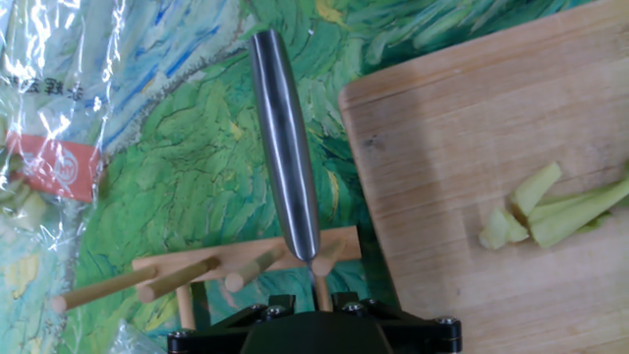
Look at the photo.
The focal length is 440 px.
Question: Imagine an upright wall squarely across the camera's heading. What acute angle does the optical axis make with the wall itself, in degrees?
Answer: 8 deg

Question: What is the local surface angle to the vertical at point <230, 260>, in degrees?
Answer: 78 deg

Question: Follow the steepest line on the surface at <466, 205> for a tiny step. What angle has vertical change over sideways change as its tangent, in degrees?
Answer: 3 deg

